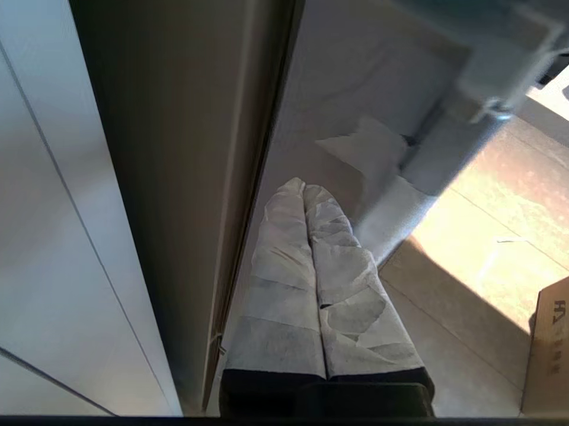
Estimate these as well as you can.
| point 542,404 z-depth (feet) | 4 |
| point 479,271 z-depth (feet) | 5 |
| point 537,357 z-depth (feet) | 4 |
